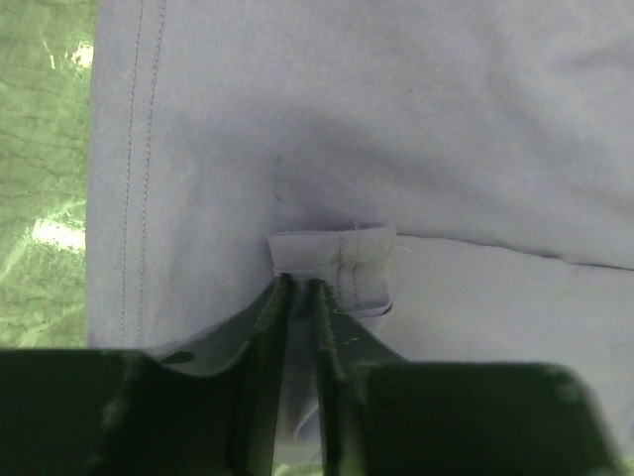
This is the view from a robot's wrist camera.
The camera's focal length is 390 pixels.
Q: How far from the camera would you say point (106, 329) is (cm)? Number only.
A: 15.2
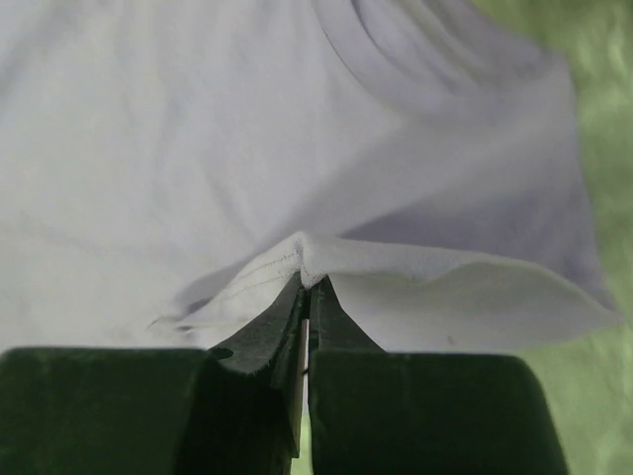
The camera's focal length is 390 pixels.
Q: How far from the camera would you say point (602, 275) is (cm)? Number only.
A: 21.3
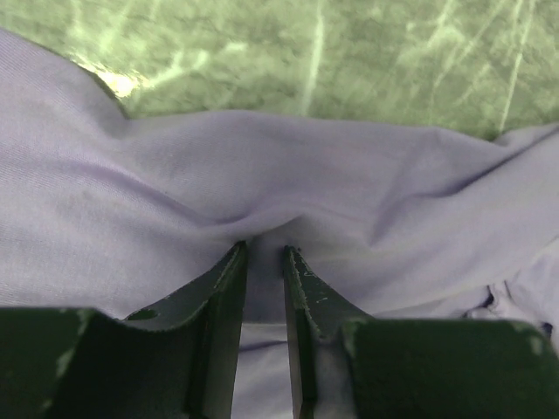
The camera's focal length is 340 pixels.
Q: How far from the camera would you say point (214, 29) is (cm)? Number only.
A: 12.7
